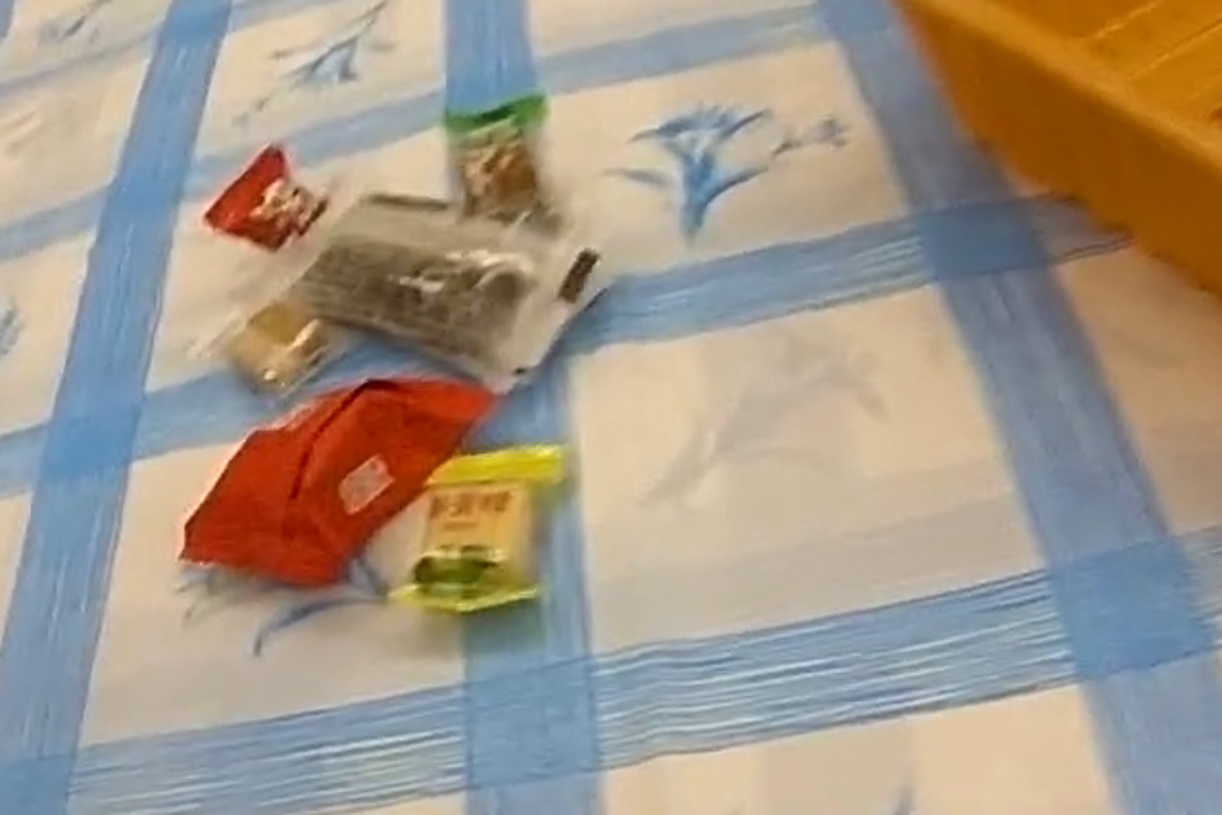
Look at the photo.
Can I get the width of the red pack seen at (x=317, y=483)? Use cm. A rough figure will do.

3 cm

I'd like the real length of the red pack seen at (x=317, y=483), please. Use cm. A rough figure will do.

6 cm

